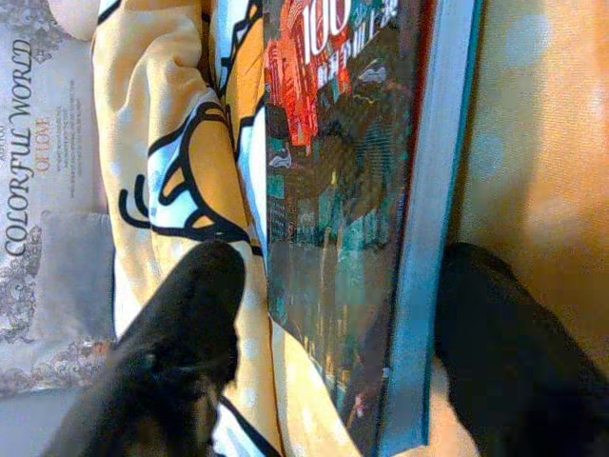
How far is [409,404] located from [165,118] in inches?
8.42

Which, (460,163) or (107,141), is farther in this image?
(107,141)

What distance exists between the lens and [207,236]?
0.745 feet

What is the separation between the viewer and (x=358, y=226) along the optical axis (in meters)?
0.11

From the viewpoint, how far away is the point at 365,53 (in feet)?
0.33

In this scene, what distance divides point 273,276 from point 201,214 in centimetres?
6.2

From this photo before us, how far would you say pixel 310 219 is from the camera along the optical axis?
0.490 feet

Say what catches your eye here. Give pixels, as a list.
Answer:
- pillow (47, 189)

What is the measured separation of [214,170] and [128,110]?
3.01 inches

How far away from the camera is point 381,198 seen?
94 mm

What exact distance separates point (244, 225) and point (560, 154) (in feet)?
0.57

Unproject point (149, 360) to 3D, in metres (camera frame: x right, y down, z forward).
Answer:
(-0.025, 0.021, 0.062)

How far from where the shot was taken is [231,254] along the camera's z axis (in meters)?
0.10

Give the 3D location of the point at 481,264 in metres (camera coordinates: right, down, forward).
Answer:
(0.038, 0.008, 0.082)

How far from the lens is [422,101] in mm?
84

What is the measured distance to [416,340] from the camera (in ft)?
0.30

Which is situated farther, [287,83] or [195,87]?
[195,87]

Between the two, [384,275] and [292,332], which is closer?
[384,275]
